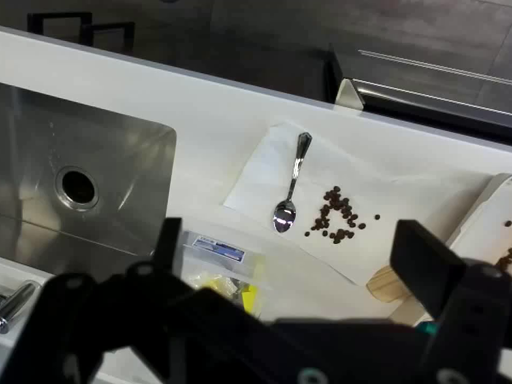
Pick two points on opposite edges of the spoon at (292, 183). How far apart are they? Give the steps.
Real span ~ 17.1 cm
Endpoints: (280, 232), (305, 132)
Span in pixels = sqrt((305 - 280)**2 + (232 - 132)**2) = 103 px
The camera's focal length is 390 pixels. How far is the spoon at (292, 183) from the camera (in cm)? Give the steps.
Distance = focal length * real span / span in pixels = 390 * 17.1 / 103 = 64.7 cm
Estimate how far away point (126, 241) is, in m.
0.791
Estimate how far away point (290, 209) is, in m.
0.632
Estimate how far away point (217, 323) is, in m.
0.086
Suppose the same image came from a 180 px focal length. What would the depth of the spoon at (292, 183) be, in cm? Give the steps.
Distance = focal length * real span / span in pixels = 180 * 17.1 / 103 = 29.9 cm
